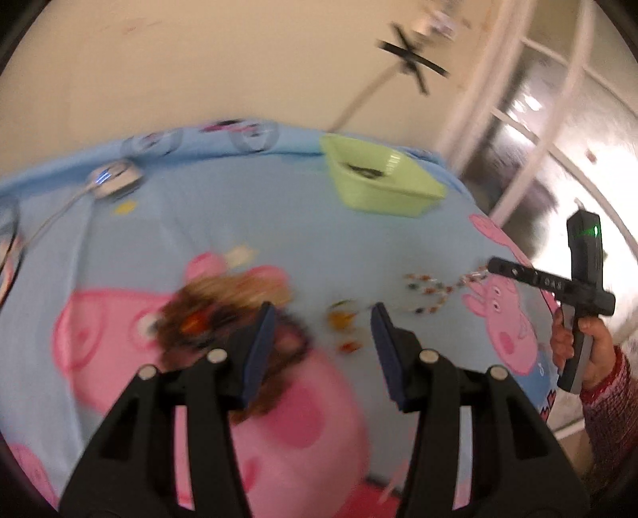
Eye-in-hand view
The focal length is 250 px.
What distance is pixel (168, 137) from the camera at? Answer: 0.261 m.
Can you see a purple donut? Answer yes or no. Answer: No.
